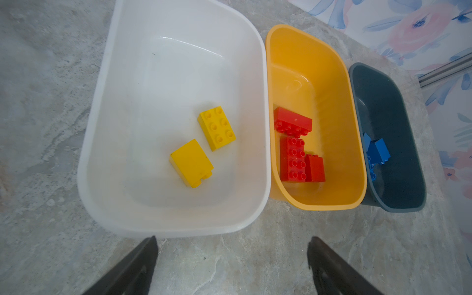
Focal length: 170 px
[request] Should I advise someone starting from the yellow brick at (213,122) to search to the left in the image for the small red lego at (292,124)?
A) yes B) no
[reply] B
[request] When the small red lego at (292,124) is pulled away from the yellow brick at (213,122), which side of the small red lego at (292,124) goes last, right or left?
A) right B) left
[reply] B
